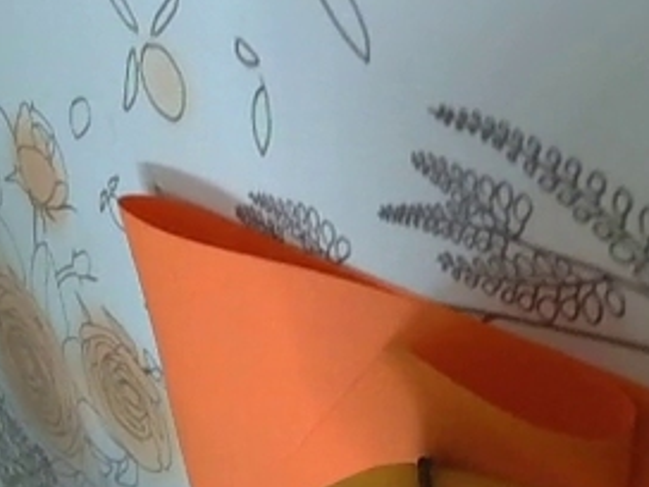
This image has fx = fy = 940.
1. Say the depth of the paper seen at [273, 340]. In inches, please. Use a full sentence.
The paper seen at [273, 340] has a depth from the camera of 4.2 inches.
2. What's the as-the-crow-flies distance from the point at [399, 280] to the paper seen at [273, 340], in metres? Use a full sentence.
A string stretched from the point at [399, 280] to the paper seen at [273, 340] would measure 0.024 metres.
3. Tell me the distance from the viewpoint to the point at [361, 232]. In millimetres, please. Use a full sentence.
The range from the camera to the point at [361, 232] is 89 millimetres.
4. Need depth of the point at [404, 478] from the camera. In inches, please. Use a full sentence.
In this image, the depth of the point at [404, 478] is roughly 3.4 inches.
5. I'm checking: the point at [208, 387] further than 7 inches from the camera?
no
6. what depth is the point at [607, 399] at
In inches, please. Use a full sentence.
The camera sees the point at [607, 399] at a depth of 2.9 inches.
